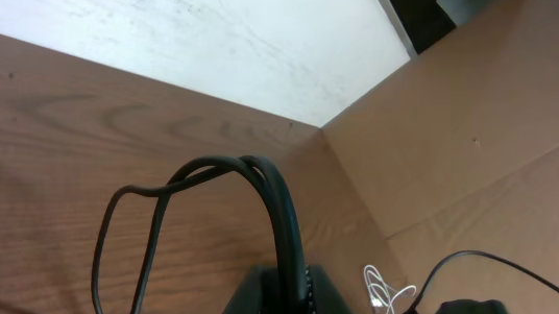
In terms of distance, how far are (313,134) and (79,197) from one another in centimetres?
77.9

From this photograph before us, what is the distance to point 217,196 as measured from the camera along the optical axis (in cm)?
52.2

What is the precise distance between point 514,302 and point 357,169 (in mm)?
535

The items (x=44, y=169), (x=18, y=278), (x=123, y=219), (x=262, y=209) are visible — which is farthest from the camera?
(x=262, y=209)

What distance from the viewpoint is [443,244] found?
36.69 inches

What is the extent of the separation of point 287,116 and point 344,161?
0.884ft

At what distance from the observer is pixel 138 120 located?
48.4 cm

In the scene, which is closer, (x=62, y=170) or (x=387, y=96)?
(x=62, y=170)

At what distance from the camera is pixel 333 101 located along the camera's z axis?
3.299 feet

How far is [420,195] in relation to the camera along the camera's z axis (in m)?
0.971

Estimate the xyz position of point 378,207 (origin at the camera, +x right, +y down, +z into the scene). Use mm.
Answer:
(302, 154, 1030)

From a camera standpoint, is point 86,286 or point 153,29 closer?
point 86,286

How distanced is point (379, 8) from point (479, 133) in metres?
0.453

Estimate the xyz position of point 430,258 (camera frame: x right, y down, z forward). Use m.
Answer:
(0.428, 0.288, 0.948)

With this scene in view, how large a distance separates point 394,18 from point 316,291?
81.9 cm

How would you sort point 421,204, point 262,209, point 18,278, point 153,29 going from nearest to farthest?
point 18,278
point 153,29
point 262,209
point 421,204

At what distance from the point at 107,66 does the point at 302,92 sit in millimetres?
481

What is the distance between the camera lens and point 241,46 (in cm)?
60.7

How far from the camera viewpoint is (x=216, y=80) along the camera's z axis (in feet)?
2.151

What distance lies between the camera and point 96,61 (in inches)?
19.11

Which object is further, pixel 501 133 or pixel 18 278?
pixel 501 133

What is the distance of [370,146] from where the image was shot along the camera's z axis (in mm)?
1054

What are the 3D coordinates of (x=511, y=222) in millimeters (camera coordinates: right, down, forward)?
(597, 169, 851)
